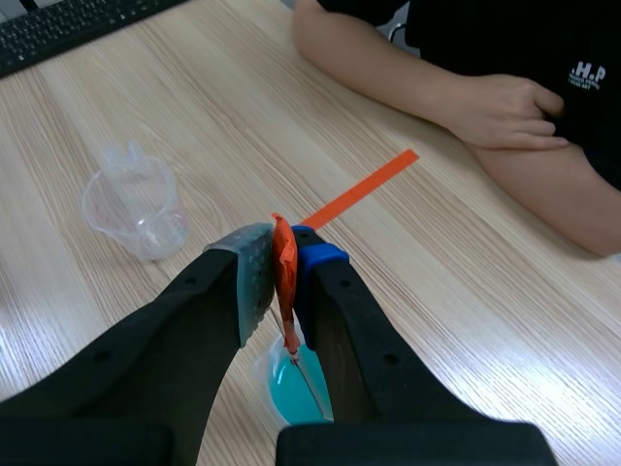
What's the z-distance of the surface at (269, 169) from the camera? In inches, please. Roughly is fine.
20 in
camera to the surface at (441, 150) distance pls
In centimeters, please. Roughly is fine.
50 cm
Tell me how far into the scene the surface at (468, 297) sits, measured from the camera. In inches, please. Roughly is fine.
16 in
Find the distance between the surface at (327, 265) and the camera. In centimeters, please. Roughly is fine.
10 cm
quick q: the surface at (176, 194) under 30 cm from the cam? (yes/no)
no
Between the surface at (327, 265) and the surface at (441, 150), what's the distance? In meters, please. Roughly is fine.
0.45 m
